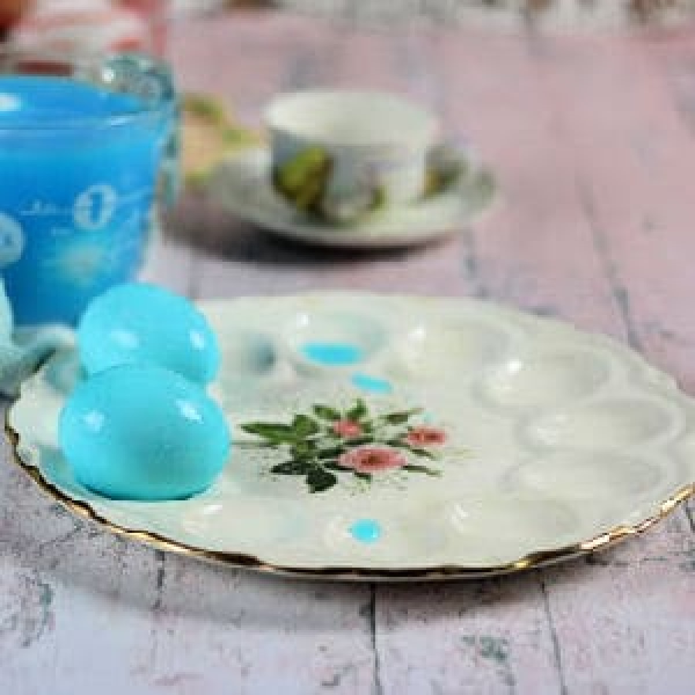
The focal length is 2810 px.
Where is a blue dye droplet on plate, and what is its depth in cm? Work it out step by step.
Pixel: (332, 353)
Opposite edges: (301, 351), (364, 355)
Size in the image = √((364 − 301)² + (355 − 351)²) = 63 px
Actual size ≈ 2.4 cm
Depth = focal length × actual size / size in the image = 2810 × 2.4 / 63 = 107.0 cm
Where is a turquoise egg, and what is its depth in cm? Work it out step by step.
Pixel: (143, 434)
Opposite edges: (59, 420), (228, 448)
Size in the image = √((228 − 59)² + (448 − 420)²) = 171 px
Actual size ≈ 5.7 cm
Depth = focal length × actual size / size in the image = 2810 × 5.7 / 171 = 93.7 cm
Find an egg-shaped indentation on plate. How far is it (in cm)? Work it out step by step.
Pixel: (607, 424)
Opposite edges: (526, 432), (681, 418)
Size in the image = √((681 − 526)² + (432 − 418)²) = 156 px
Actual size ≈ 5.6 cm
Depth = focal length × actual size / size in the image = 2810 × 5.6 / 156 = 100.9 cm
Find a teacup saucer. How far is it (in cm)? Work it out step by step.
Pixel: (371, 229)
Opposite edges: (208, 194), (487, 206)
Size in the image = √((487 − 208)² + (206 − 194)²) = 279 px
Actual size ≈ 12.6 cm
Depth = focal length × actual size / size in the image = 2810 × 12.6 / 279 = 126.9 cm
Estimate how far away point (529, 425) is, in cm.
100.3
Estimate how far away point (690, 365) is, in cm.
111.1
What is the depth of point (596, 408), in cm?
101.5
